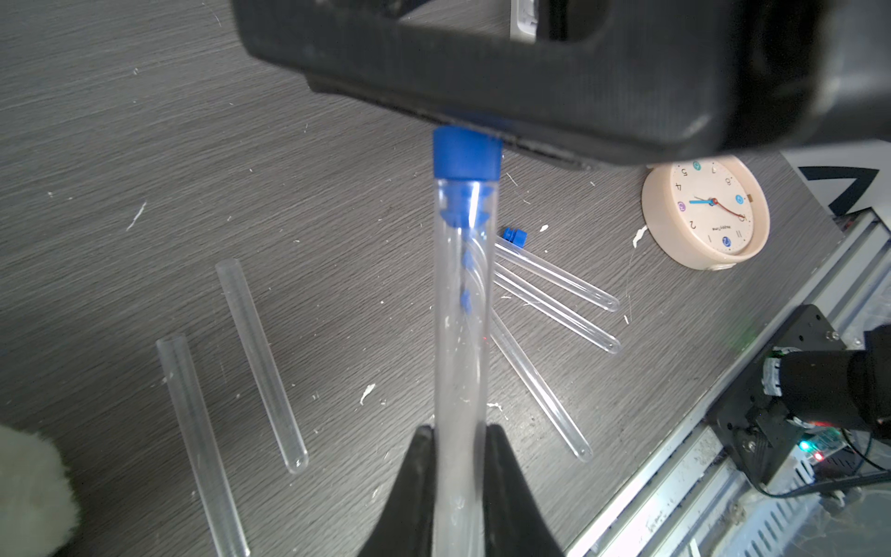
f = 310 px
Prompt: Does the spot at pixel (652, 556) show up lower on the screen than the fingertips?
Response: Yes

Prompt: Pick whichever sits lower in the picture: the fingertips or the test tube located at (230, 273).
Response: The fingertips

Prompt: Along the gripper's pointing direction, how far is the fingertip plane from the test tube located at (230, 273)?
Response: 0.146 metres

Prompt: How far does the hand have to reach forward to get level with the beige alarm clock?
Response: 0.245 metres

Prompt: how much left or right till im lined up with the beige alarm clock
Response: Right by 0.262 metres

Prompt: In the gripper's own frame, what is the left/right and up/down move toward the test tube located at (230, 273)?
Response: Left by 0.166 metres, down by 0.020 metres

